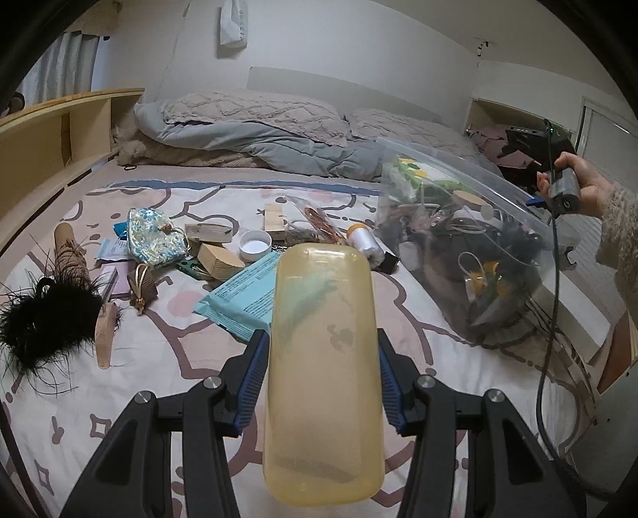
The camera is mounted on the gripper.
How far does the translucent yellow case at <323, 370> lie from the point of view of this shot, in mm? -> About 100 mm.
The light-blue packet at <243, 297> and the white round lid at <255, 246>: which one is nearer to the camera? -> The light-blue packet.
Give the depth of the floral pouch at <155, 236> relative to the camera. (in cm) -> About 29.8 cm.
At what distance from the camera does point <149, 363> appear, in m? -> About 0.185 m.
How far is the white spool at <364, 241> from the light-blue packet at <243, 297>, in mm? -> About 215 mm.
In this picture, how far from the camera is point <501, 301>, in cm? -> About 25.1 cm.
